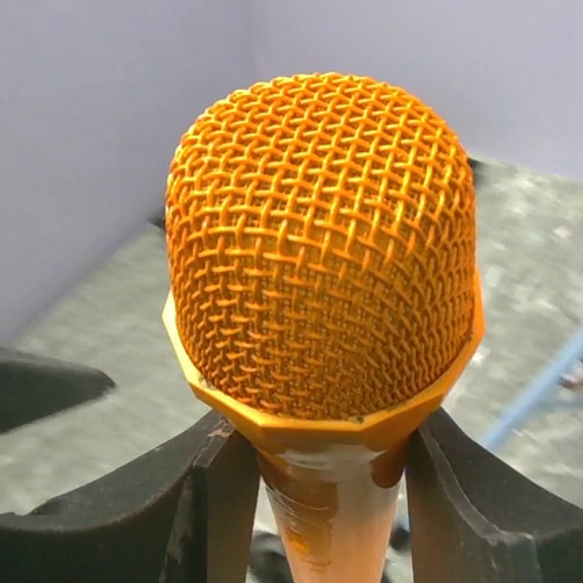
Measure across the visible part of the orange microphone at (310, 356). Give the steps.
Actual size ≈ 4.6 cm
Endpoints: (182, 366), (477, 344)
Apparent size = √((477 − 182)² + (366 − 344)²) = 296 px
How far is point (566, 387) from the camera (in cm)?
54.6
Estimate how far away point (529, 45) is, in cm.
64.3
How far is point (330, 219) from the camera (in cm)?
7.2
